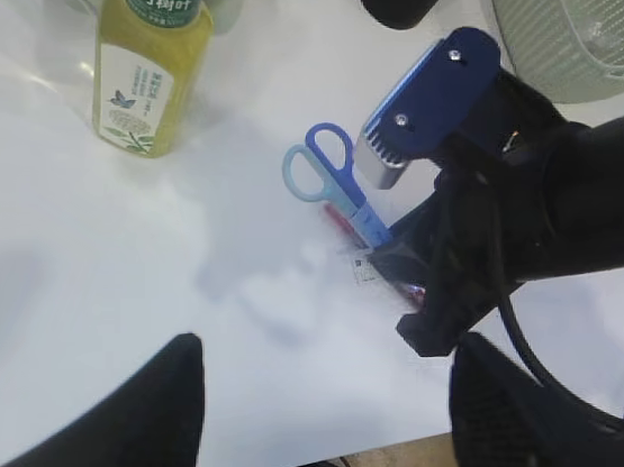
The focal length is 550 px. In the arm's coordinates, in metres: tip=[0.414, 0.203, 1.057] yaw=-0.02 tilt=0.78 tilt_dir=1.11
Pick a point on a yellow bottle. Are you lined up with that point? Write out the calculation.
Yellow bottle: at (156, 24)
Going straight down, the gripper lands at: (152, 395)
Error right in the picture ≈ -0.036 m
Error up in the picture ≈ 0.191 m
Picture right, in the arm's axes = (cos(yaw), sin(yaw)) = (cos(-0.02), sin(-0.02)) = (1.000, -0.020)
Picture up, in the arm's axes = (-sin(yaw), cos(yaw)) = (0.020, 1.000)
Move = error right × picture right + error up × picture up = -0.036 × (1.000, -0.020) + 0.191 × (0.020, 1.000) = (-0.032, 0.192) m
Goal = tip + move = (0.414, 0.203) + (-0.032, 0.192) = (0.382, 0.395) m
Length of the move = √((-0.032)² + 0.192²) = 0.195 m
Lined up (within 0.02 m)? 0.195 ≥ 0.02, so no
